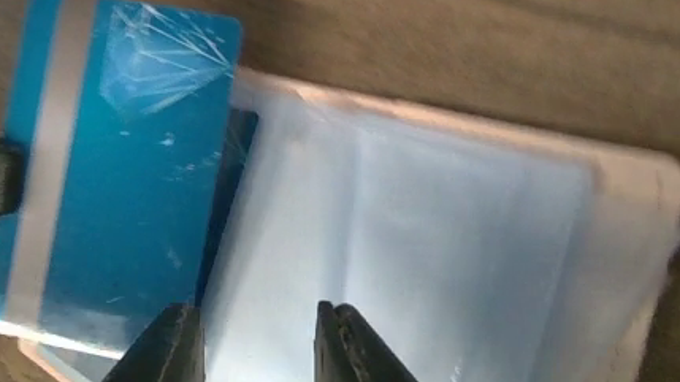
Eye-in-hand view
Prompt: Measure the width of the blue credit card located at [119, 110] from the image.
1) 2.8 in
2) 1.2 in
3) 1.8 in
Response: 3

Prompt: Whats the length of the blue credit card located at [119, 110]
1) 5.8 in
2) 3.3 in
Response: 2

